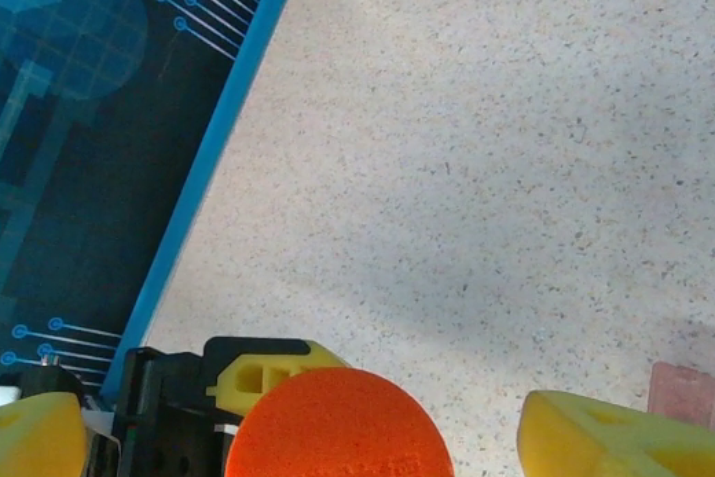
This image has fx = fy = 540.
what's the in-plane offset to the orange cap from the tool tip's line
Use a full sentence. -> The sideways and vertical offset from the gripper's axis to the orange cap is 0.008 m to the right and 0.017 m down.
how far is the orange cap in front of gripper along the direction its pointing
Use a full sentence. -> The forward offset of the orange cap from the gripper's fingertips along the gripper's pointing direction is 0.006 m.
